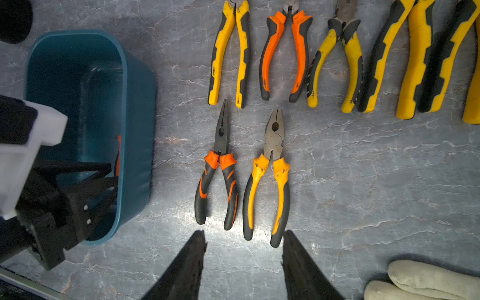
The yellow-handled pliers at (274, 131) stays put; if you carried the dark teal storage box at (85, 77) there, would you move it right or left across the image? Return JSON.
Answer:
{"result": "right"}
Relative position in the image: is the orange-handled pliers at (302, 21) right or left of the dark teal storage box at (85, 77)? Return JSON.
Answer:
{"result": "right"}
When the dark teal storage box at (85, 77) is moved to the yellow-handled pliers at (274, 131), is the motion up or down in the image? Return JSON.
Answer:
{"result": "down"}
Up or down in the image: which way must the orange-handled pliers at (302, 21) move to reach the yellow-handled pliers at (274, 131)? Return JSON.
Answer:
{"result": "down"}
